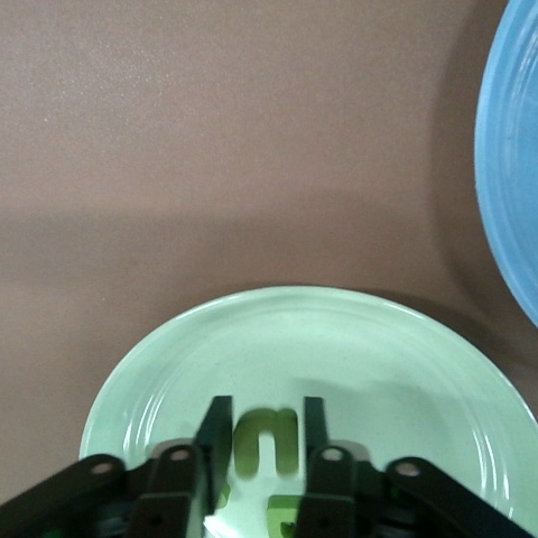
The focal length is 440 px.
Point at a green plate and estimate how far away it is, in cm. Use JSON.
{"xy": [406, 387], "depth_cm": 18.6}
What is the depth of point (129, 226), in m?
0.19
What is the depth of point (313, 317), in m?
0.18
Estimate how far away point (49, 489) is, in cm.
10.2
